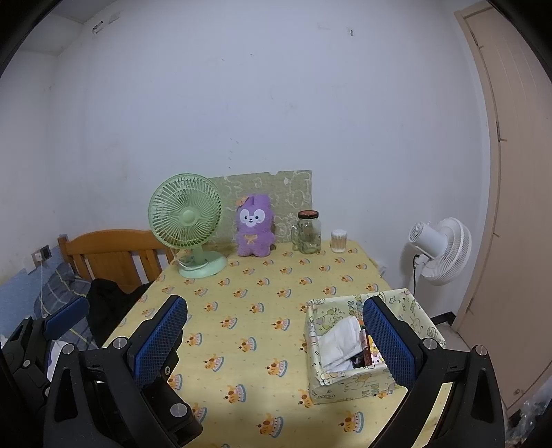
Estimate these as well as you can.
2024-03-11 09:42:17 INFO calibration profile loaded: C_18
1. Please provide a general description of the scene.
The photograph shows a table with a printed yellow covering, standing against a pale wall in a room. On the table are a green fan, a purple plush toy, a glass jar and an open box with a white cloth inside. A white fan stands to the right of the table, and black and blue gripper parts appear along the lower edge.
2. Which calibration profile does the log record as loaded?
The log records that calibration profile C_18 was loaded.
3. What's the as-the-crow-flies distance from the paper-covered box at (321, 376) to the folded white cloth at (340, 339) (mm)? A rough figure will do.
About 101 millimetres.
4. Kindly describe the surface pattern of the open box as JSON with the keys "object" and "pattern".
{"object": "open box", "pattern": "speckled"}
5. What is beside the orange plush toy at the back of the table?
The plush toy at the back of the table is purple rather than orange, and it stands between a green fan and a glass jar.
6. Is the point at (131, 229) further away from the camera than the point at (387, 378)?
Yes.
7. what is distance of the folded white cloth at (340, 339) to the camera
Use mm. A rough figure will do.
Depth: 295 millimetres.
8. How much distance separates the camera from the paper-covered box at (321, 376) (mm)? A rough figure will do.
About 207 millimetres from the camera.
